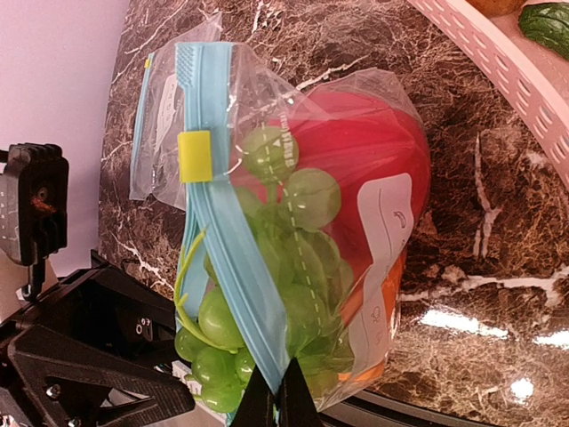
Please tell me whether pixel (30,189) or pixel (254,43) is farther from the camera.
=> That's pixel (254,43).
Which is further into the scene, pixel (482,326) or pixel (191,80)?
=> Pixel (482,326) is farther.
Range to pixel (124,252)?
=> The depth is 0.449 m.
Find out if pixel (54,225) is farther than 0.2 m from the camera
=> no
